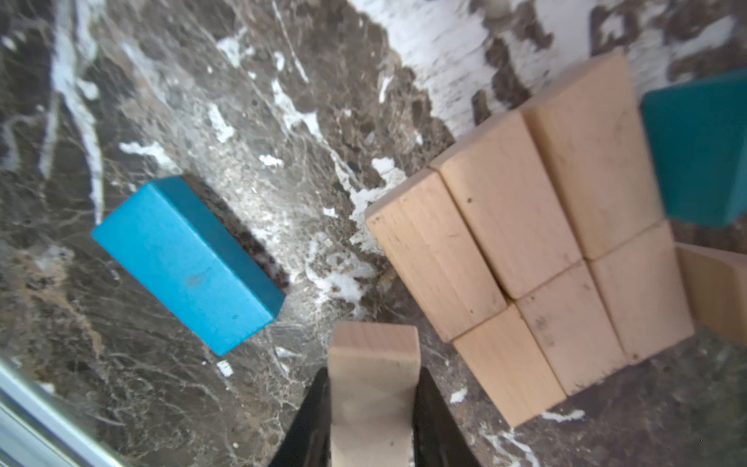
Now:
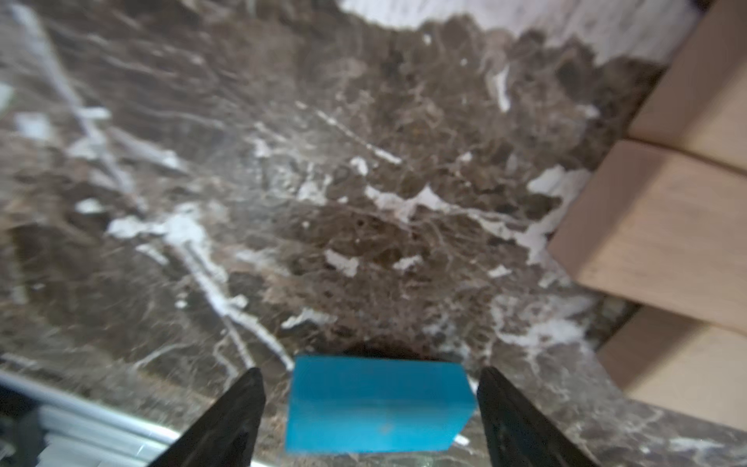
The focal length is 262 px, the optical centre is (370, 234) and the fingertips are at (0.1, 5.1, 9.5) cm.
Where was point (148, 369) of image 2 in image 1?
out of view
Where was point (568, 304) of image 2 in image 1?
[360, 266]
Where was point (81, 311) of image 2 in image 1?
out of view
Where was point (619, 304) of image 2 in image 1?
[389, 283]
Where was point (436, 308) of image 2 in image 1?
[272, 215]
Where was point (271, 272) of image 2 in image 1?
[147, 86]
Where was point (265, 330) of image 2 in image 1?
[95, 138]
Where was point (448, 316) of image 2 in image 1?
[277, 228]
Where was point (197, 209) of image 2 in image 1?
out of view
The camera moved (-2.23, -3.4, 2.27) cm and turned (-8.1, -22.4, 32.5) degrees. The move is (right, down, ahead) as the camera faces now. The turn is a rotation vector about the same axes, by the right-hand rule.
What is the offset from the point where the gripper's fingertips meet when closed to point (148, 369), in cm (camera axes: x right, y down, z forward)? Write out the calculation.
Same point in image 1: out of view, so can't triangulate
Depth: about 11.7 cm
Right of the camera: about -10.0 cm
Down from the camera: about 5.6 cm
Offset = (right, down, depth) - fingertips = (-10.0, 5.6, 11.7) - (0.1, 5.1, 9.5) = (-10.1, 0.5, 2.2) cm
Between the fingers? no
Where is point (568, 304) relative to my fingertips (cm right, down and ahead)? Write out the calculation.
Same point in image 1: (360, 266)
Lens distortion: small
Corrected for the turn = (360, 266) rotated by (8.1, 22.4, -32.5) degrees = (470, 202)
Disparity in y = 202 - 304 = -102 px
Pixels from centre = 202 - 234 = -32 px
Depth = (focal length * move down - pixels from centre * move ahead) / disparity = (262 * (-3.4) - (-32) * 2.27) / (-102) = (-890.8 - (-72.64)) / (-102) = -818.16 / (-102) = 8.0 cm
Right of the camera = (x - centre x) * depth / focal length = (568 - 370) * 8.0 / 262 = 6.0 cm
Down from the camera = (y - centre y) * depth / focal length = (304 - 234) * 8.0 / 262 = 2.1 cm
Offset = (right, down, depth) - fingertips = (6.0, 2.1, 8.0) - (0.1, 5.1, 9.5) = (5.9, -3.0, -1.5) cm
Between the fingers? no
